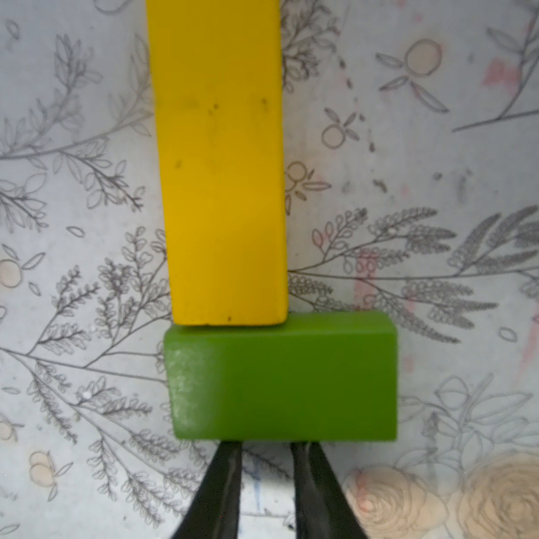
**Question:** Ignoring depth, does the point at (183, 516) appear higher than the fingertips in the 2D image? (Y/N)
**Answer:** N

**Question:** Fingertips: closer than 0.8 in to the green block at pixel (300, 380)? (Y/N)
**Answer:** N

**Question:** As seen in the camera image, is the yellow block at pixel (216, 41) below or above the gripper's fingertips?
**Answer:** above

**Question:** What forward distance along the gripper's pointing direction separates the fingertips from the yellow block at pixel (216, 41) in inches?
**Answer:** 0.7 in

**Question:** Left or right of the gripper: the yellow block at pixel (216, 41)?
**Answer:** left

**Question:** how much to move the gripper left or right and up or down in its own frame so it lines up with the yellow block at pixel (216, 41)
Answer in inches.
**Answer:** left 0.5 in / up 3.9 in

